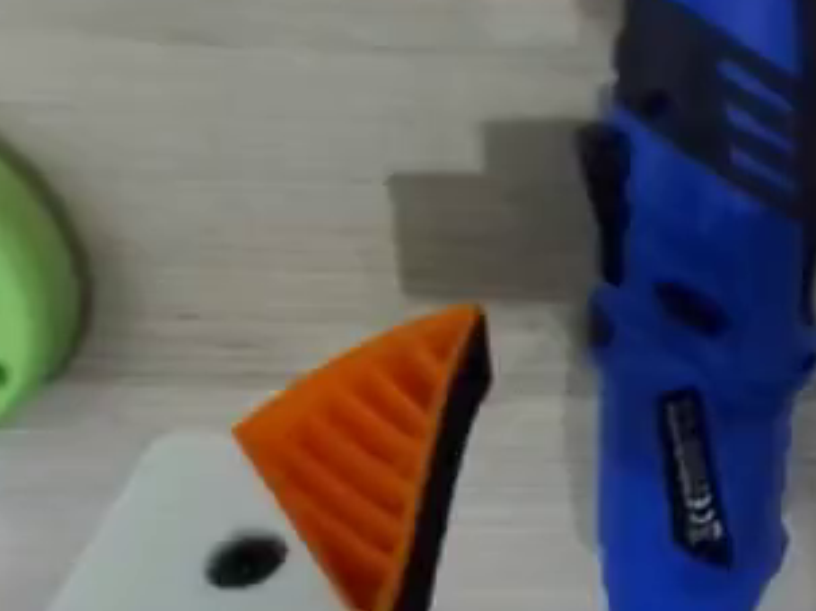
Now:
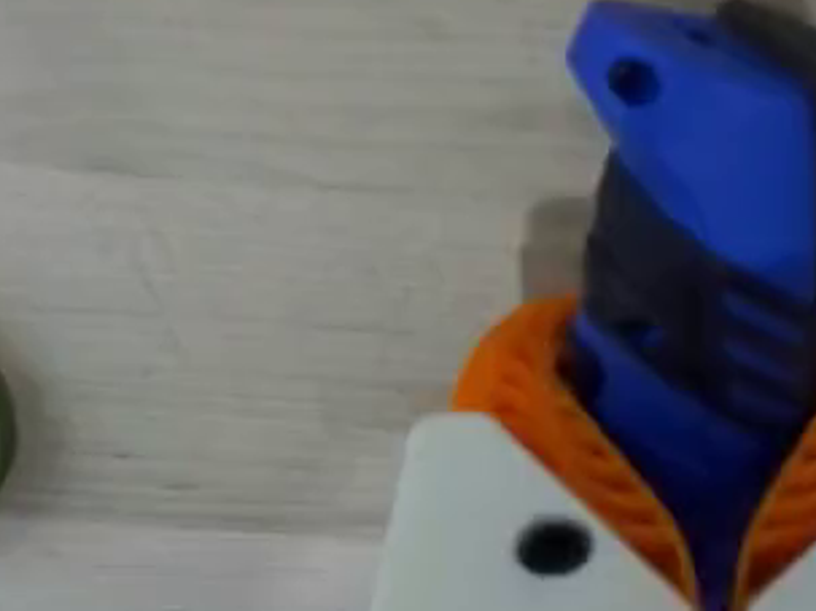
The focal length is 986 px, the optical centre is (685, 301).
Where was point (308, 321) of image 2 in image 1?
[355, 177]
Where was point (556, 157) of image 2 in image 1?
[567, 14]
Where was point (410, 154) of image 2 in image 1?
[444, 17]
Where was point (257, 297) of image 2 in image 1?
[311, 155]
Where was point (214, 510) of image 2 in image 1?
[269, 367]
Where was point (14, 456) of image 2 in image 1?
[90, 322]
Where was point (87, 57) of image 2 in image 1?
out of view
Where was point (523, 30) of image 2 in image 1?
out of view
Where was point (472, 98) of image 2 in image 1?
out of view
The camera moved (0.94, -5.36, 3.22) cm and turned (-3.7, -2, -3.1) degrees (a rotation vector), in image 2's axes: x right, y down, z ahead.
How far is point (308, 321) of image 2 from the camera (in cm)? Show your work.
Match in image 1: (355, 177)
Lens distortion: small
With the camera's turn undone = (355, 177) rotated by (3.7, 2, 3.1) degrees = (398, 97)
Shift in y = 97 - 321 = -224 px
Pixels from centre = 97 - 301 = -204 px
Depth = (focal length * move down - pixels from centre * move ahead) / shift = (986 * (-5.36) - (-204) * 3.22) / (-224) = (-5284.96 - (-656.88)) / (-224) = -4628.08 / (-224) = 20.7 cm
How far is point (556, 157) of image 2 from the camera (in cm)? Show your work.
Match in image 1: (567, 14)
Lens distortion: small
With the camera's turn undone = (567, 14) rotated by (3.7, 2, 3.1) degrees = (617, -61)
Shift in y = -61 - 157 = -218 px
Pixels from centre = -61 - 301 = -362 px
Depth = (focal length * move down - pixels from centre * move ahead) / shift = (986 * (-5.36) - (-362) * 3.22) / (-218) = (-5284.96 - (-1165.64)) / (-218) = -4119.32 / (-218) = 18.9 cm
